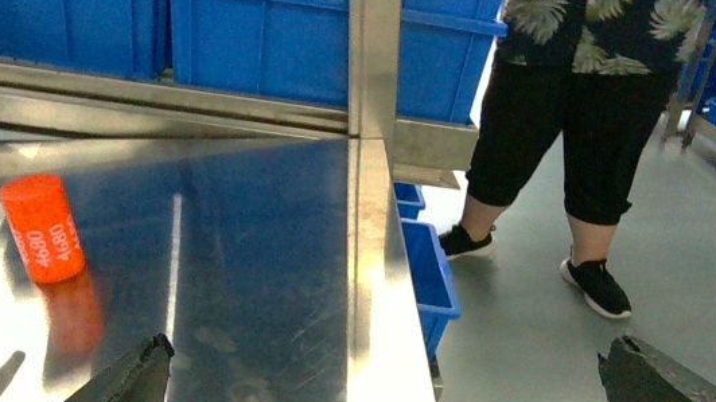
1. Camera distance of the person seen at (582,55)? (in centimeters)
134.8 cm
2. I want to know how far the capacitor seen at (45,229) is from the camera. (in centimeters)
43.9 cm
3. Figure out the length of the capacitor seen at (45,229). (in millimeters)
95 mm
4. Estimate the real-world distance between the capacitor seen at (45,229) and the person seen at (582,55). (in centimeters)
132.4 cm
